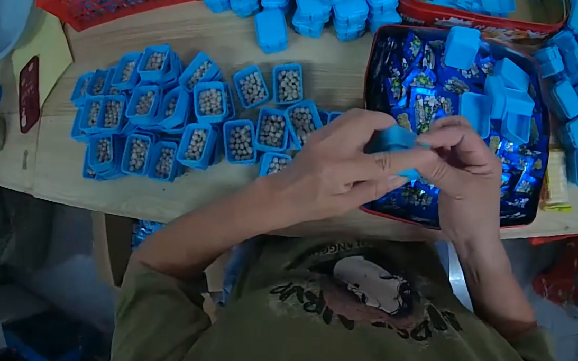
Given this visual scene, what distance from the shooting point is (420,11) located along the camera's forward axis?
0.38 meters

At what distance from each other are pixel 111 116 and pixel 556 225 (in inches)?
27.58

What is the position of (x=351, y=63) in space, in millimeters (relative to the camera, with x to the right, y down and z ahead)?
(86, -168, 439)

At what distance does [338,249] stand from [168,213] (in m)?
0.26

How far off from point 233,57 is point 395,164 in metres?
0.34

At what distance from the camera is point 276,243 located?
0.45m

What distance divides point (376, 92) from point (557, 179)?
12.30 inches

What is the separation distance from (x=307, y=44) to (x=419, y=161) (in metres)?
0.29

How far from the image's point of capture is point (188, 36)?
1.577 ft

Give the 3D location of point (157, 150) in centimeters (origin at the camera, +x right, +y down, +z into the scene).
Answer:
(-19.9, -4.0, 45.7)

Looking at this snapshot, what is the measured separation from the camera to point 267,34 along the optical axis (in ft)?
1.38

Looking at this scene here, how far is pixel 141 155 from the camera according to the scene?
44.5 cm

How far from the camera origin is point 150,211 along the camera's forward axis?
0.47 m

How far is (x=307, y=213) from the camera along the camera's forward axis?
10.99 inches

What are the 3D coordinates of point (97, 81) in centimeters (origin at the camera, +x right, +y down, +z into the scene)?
(-33.9, -15.5, 46.8)

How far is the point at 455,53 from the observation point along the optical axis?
1.170 feet

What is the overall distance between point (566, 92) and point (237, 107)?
0.50m

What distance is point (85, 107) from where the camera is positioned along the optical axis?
43.6 centimetres
